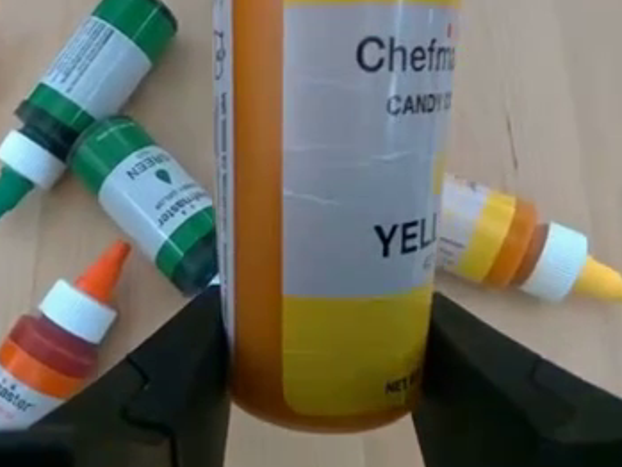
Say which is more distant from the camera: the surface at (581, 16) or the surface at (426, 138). the surface at (581, 16)
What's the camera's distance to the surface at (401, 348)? about 8.2 cm
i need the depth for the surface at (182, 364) about 7.3 cm
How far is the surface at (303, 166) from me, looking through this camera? about 7.2 cm
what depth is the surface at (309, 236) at about 7.4 cm
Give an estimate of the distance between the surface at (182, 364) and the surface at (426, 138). about 4.2 cm
